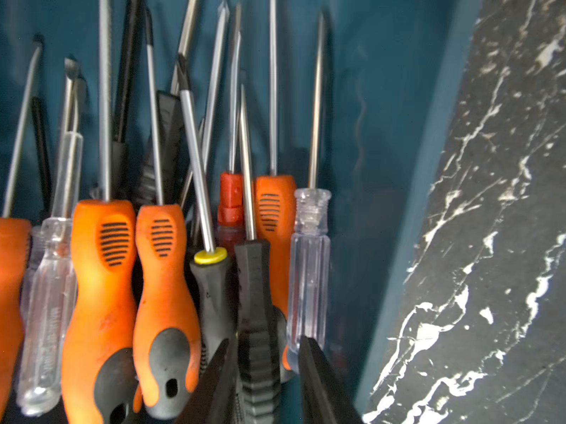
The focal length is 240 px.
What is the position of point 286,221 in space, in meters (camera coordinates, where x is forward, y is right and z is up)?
(0.102, 0.001, -0.004)

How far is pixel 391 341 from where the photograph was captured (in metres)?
0.15

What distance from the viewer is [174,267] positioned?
0.09 meters

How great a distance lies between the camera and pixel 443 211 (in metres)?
0.13

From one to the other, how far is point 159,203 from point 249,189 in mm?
38

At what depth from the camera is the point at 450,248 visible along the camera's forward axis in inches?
5.36

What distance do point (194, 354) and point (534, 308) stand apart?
0.610 feet

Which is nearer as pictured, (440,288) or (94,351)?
(94,351)

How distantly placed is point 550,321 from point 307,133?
17.4cm

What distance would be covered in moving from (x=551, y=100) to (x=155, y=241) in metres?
0.18

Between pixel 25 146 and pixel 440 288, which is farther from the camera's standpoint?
pixel 440 288

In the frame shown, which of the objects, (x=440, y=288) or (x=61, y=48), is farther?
(x=440, y=288)

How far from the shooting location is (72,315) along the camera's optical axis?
8.6 centimetres

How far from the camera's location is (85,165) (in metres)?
0.11

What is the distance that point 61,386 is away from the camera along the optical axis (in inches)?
3.52

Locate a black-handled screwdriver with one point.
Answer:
[256, 293]

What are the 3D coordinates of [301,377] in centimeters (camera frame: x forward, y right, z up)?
(8.2, 0.6, -5.3)

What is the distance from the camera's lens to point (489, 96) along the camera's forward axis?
0.12 metres
